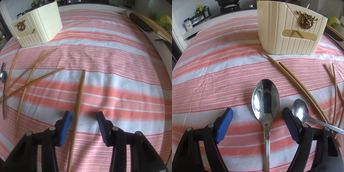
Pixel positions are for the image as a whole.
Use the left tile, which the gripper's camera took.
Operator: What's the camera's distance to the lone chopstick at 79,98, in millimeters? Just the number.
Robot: 134
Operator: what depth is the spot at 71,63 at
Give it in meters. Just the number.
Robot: 0.167
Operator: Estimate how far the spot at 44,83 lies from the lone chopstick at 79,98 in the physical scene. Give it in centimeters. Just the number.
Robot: 7.9
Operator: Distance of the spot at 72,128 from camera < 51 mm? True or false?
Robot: false
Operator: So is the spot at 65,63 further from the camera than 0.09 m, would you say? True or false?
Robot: true
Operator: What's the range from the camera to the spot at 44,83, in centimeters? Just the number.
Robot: 15.1
